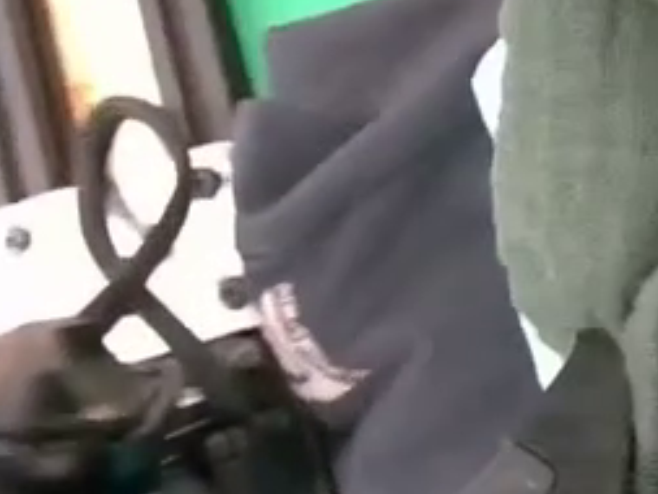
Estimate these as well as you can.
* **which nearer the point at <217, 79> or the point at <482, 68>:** The point at <482, 68>
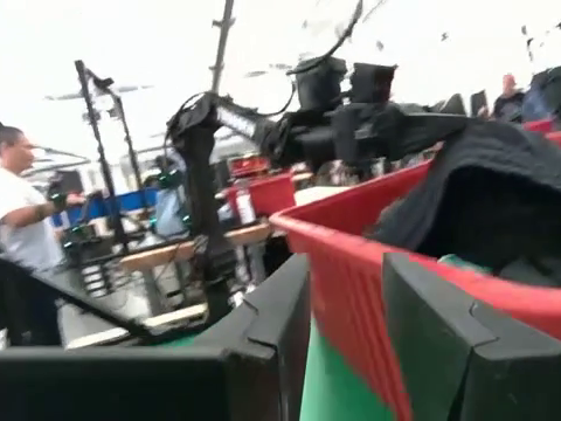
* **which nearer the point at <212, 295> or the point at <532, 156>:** The point at <532, 156>
